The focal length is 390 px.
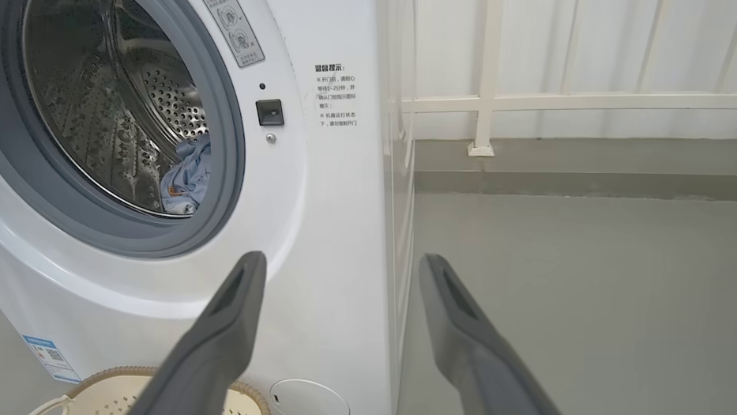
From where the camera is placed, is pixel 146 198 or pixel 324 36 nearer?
pixel 324 36

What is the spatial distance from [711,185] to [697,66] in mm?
296

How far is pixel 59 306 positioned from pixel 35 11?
37.8 cm

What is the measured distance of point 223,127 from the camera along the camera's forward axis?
0.332 meters

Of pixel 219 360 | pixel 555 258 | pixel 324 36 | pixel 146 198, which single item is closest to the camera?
pixel 219 360

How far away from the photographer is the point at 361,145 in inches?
11.93

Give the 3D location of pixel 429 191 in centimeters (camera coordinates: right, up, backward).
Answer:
(17.1, 4.3, -111.4)

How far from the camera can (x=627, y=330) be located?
67.4 centimetres

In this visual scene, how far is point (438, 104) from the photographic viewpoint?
1.087 m

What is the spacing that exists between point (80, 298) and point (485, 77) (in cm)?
99.8

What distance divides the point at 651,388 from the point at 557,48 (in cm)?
79.2

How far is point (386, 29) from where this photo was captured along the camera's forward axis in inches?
10.71

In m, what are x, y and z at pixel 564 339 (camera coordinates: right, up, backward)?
(0.320, -0.217, -0.663)

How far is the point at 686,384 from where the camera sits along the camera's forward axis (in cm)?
57.9

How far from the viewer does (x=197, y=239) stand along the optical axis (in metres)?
0.405

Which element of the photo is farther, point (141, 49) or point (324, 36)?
point (141, 49)

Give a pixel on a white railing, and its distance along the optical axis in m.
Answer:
[616,102], 1.036 m

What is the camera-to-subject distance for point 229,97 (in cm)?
32.0
